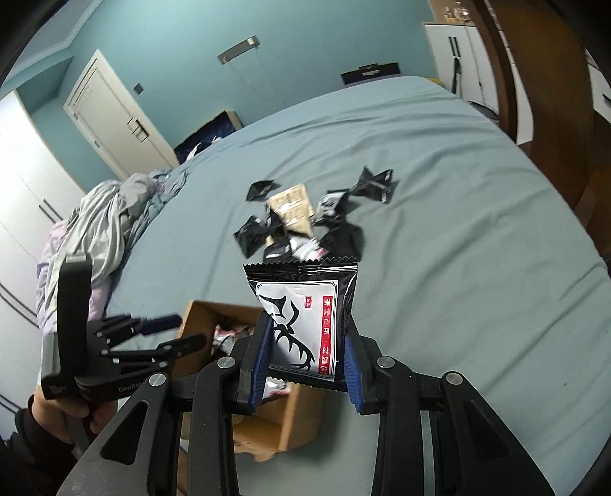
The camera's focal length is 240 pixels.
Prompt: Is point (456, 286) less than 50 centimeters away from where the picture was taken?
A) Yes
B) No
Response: A

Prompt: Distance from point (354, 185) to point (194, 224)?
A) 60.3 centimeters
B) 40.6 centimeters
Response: B

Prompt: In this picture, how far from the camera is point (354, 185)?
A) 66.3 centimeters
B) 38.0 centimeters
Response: B

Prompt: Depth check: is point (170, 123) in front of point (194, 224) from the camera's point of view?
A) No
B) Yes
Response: A

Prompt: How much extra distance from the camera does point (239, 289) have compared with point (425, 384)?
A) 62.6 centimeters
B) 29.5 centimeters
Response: B

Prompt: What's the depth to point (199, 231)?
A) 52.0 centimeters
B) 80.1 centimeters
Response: A

